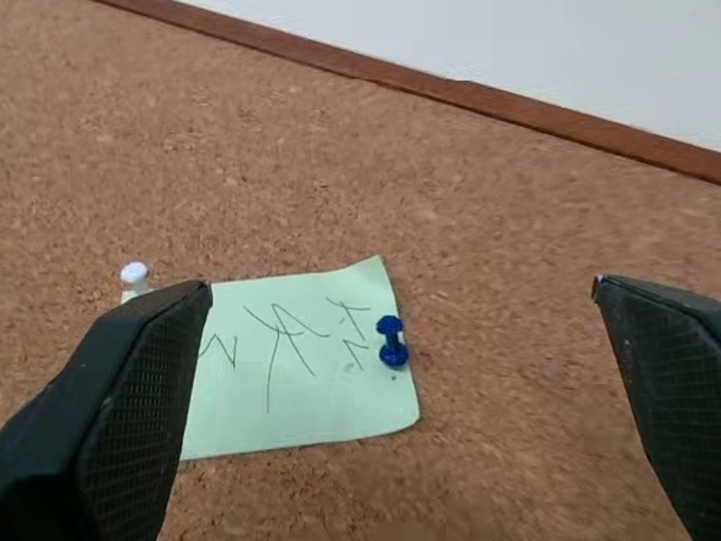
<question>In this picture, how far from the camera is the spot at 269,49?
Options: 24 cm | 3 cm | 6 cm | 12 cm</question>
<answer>24 cm</answer>
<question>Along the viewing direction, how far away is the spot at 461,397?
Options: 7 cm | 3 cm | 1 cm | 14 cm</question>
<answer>14 cm</answer>
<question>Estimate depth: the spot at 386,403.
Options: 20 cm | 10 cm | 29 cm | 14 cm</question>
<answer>14 cm</answer>
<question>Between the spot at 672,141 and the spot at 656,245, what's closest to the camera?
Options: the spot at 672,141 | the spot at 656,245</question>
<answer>the spot at 656,245</answer>
